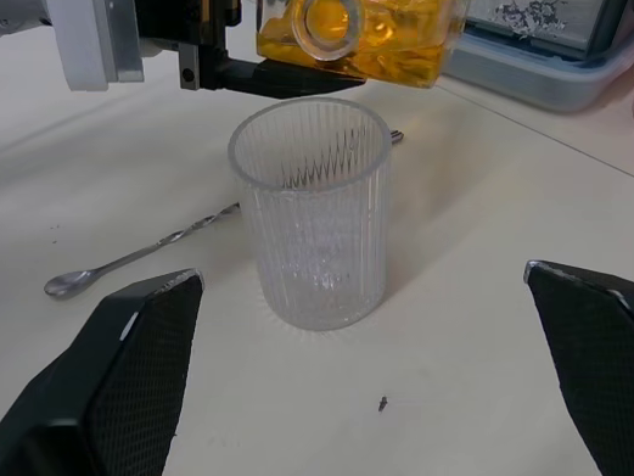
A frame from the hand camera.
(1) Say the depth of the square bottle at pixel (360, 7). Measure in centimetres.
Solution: It's about 18.8 cm away.
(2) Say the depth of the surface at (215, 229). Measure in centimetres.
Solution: It's about 29.5 cm away.
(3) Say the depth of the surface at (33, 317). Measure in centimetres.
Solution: It's about 25.6 cm away.
